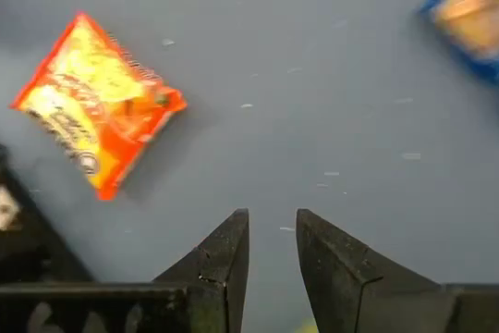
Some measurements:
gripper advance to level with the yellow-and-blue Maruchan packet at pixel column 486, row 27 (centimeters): 12.4
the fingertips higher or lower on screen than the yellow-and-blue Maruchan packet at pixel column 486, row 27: lower
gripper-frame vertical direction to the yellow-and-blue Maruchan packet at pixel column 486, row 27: up
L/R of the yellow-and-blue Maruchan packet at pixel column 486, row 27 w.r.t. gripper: right
